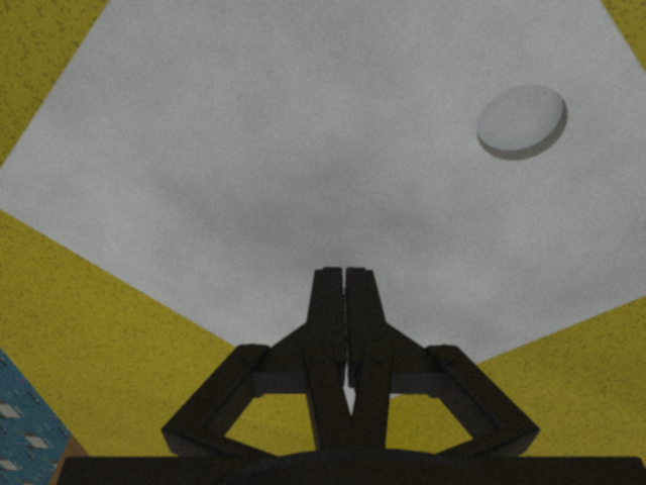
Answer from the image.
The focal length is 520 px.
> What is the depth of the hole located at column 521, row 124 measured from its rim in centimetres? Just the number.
0.6
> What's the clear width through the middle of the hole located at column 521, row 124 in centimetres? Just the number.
2.5
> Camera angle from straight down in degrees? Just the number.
44
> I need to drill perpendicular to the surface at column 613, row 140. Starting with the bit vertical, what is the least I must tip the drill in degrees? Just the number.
0
